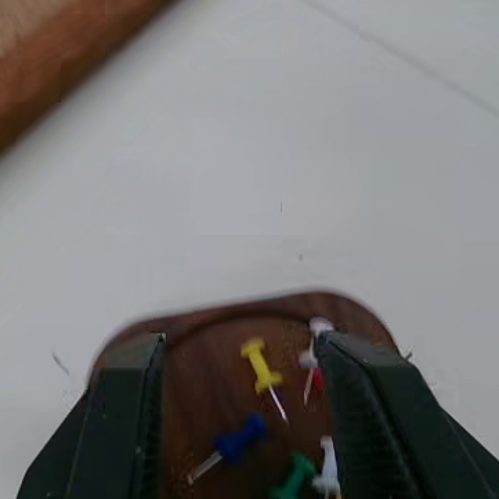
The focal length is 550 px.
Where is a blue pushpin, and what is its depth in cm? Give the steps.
Pixel: (228, 445)
Endpoints: (189, 474), (264, 424)
Size in the image = √((264 − 189)² + (474 − 424)²) = 90 px
True size ≈ 2.3 cm
Depth = focal length × true size ÷ size in the image = 550 × 2.3 ÷ 90 = 14.1 cm
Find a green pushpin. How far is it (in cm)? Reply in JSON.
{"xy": [284, 495], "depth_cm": 13.5}
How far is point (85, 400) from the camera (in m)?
0.075
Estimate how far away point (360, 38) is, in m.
0.222
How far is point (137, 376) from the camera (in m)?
0.077
